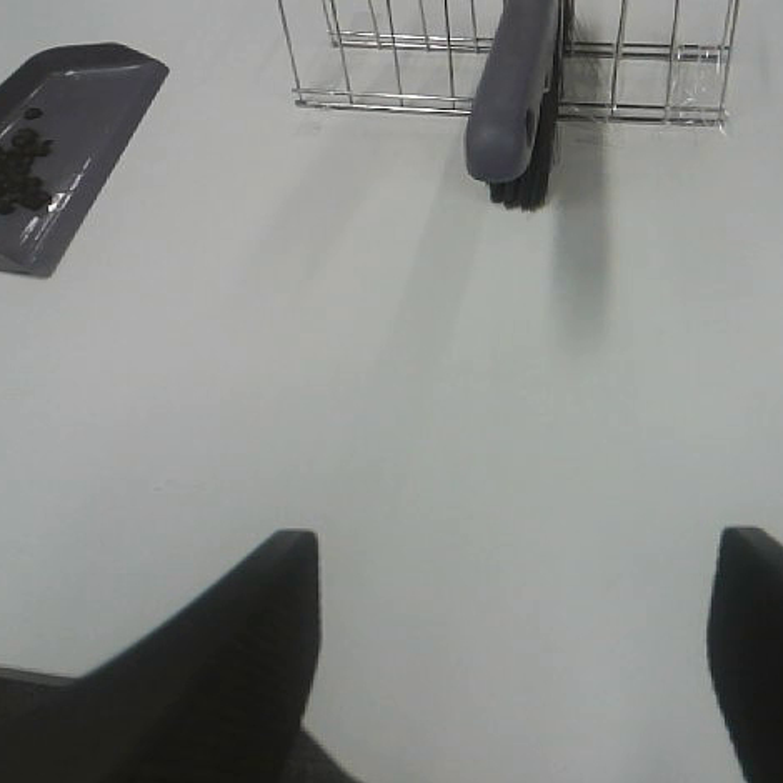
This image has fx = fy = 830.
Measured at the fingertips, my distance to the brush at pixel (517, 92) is 285 millimetres.
